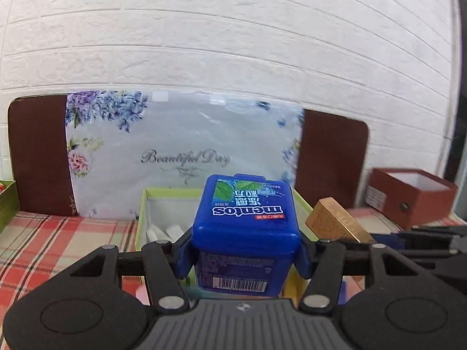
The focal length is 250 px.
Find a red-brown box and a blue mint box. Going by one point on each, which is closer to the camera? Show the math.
Red-brown box: pixel (409, 196), depth: about 50.0 cm
Blue mint box: pixel (246, 237), depth: about 11.1 cm
Depths: 11.1 < 50.0
Closer: blue mint box
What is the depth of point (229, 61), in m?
0.45
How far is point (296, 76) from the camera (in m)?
0.50
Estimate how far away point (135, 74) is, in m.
0.41
